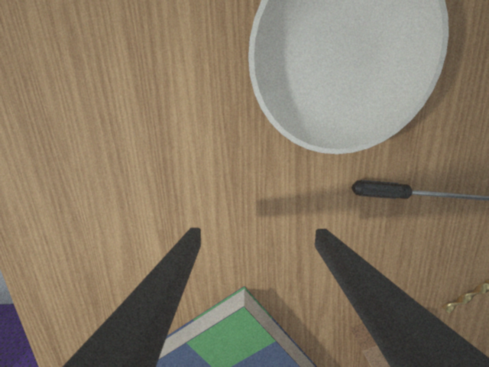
How would the gripper need to translate, in its own coordinates, for its tips to touch the bowl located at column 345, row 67?
A: right by 0.057 m / down by 0.103 m / forward by 0.028 m
B: right by 0.057 m / up by 0.103 m / forward by 0.028 m
C: left by 0.057 m / down by 0.103 m / forward by 0.028 m
D: left by 0.057 m / up by 0.103 m / forward by 0.028 m
B
Is the drill bit located at column 467, row 297 positioned less than 0.31 m from the arm's fingertips?
A: Yes
B: No
A
Please report the distance between the fingertips and the screwdriver located at column 403, row 191.
A: 0.108 m
B: 0.849 m
C: 0.215 m
D: 0.427 m
A
To point the jaws dead-on at the spot at column 337, row 353, how much should they move horizontally and vertically in the gripper frame?
A: left by 0.080 m / up by 0.141 m
B: right by 0.080 m / down by 0.141 m
C: right by 0.080 m / up by 0.141 m
D: left by 0.080 m / down by 0.141 m
B
In the wrist camera image, what side-to-side and up-down translation aligns the tool tip with the spot at column 238, row 1?
A: left by 0.012 m / down by 0.141 m
B: left by 0.012 m / up by 0.141 m
B
What is the two-direction offset between the gripper axis and the spot at column 365, row 66?
A: right by 0.069 m / up by 0.104 m
B: left by 0.069 m / up by 0.104 m
C: left by 0.069 m / down by 0.104 m
D: right by 0.069 m / down by 0.104 m
A
